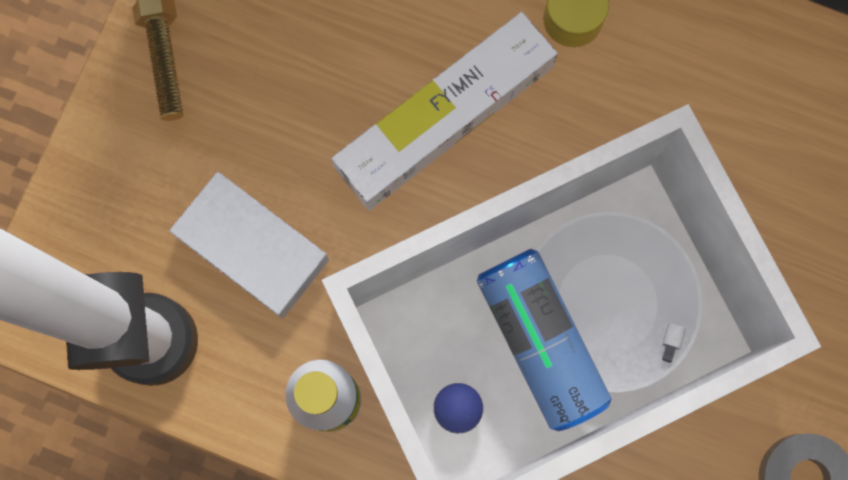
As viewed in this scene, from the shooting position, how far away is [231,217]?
95.1cm

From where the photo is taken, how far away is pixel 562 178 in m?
0.87

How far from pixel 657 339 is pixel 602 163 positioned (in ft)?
0.56

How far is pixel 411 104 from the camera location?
3.147 feet

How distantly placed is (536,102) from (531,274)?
0.18m

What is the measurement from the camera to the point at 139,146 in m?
0.99

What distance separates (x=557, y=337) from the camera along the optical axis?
2.896 feet

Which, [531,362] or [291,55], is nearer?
[531,362]

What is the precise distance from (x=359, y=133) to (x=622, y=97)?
8.85 inches

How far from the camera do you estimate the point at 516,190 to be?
86.4cm

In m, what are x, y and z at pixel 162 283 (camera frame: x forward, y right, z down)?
(0.973, -0.215, 0.036)

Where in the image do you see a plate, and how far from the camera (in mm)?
(624, 293), 965 mm

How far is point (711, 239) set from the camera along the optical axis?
3.035 feet

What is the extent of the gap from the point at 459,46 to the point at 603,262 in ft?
0.73

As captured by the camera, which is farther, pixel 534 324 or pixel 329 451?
pixel 329 451

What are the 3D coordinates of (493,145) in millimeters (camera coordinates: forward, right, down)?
(994, 58, -79)

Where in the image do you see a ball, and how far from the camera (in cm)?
(458, 408), 91.3 cm

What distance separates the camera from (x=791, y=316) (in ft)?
2.78

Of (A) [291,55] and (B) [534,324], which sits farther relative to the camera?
(A) [291,55]
